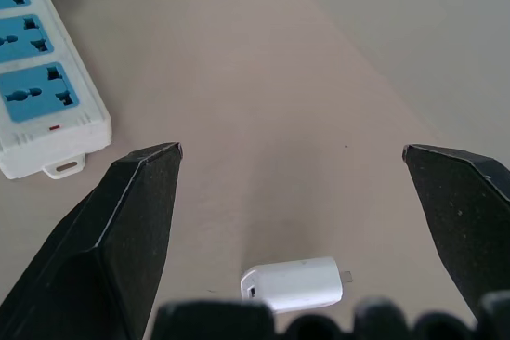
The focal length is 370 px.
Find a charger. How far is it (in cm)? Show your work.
Pixel: (291, 283)
Endpoints: (293, 261), (299, 310)
Span in pixels = √((299 - 293)² + (310 - 261)²) = 49 px
Real span ≈ 2.6 cm
Distance = focal length × real span / span in pixels = 370 × 2.6 / 49 = 19.6 cm
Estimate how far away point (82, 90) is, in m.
0.214
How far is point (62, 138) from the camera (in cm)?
19.9
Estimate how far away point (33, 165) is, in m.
0.199
